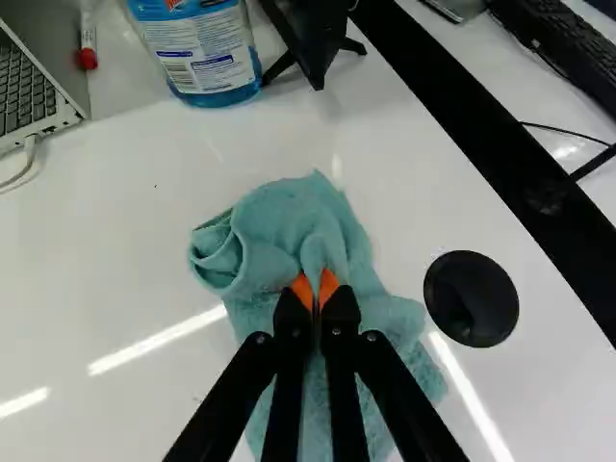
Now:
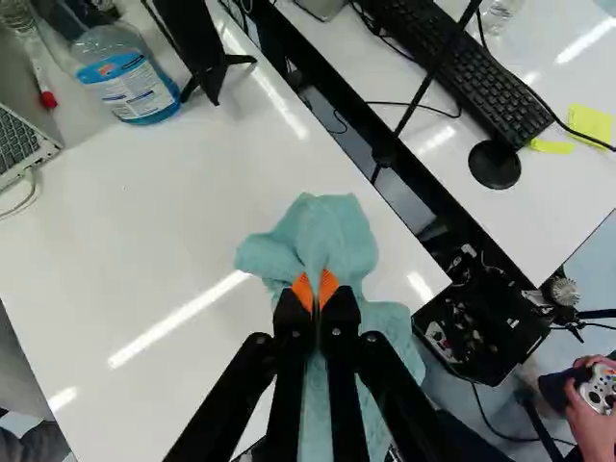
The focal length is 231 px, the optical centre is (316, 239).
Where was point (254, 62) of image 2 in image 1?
[363, 54]
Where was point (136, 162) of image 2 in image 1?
[182, 152]
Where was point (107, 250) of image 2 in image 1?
[104, 275]
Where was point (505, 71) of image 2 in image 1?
out of view
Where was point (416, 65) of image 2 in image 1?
[582, 93]
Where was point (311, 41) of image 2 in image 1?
[440, 41]
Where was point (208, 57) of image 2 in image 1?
[332, 10]
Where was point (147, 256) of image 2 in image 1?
[164, 297]
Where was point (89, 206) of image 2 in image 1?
[98, 202]
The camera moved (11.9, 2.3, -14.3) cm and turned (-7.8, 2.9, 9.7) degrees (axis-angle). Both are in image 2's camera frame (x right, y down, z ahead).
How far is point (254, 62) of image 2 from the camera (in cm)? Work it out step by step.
Same point in image 1: (363, 54)
Lens distortion: small
Corrected for the turn = (363, 54) rotated by (7.8, -2.9, -9.7) degrees = (318, -8)
Parallax in y = -8 - 62 = -70 px
Pixels from centre = -8 - 239 = -247 px
Depth = (focal length · move down - pixels from centre · move ahead) / parallax = (231 · 2.3 - (-247) · (-14.3)) / (-70) = (531.3 - 3532.1) / (-70) = -3000.8 / (-70) = 42.9 cm
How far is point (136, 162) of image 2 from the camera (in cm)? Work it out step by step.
Same point in image 1: (182, 152)
Lens distortion: small
Corrected for the turn = (182, 152) rotated by (7.8, -2.9, -9.7) degrees = (141, 138)
Parallax in y = 138 - 162 = -24 px
Pixels from centre = 138 - 239 = -101 px
Depth = (focal length · move down - pixels from centre · move ahead) / parallax = (231 · 2.3 - (-101) · (-14.3)) / (-24) = (531.3 - 1444.3) / (-24) = -913 / (-24) = 38.0 cm
